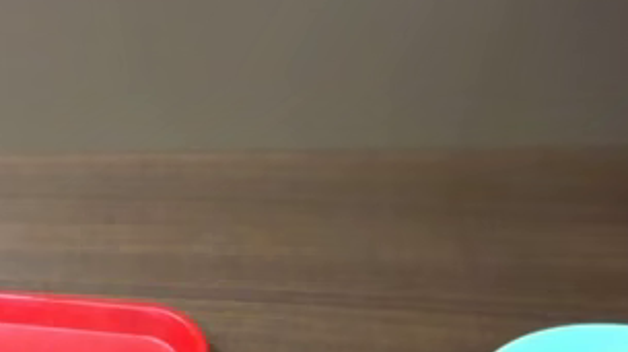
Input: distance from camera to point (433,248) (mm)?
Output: 487mm
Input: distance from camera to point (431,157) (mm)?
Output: 617mm
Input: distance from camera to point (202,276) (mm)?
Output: 449mm
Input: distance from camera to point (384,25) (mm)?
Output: 586mm
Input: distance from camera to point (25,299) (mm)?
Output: 395mm
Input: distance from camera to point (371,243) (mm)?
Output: 491mm
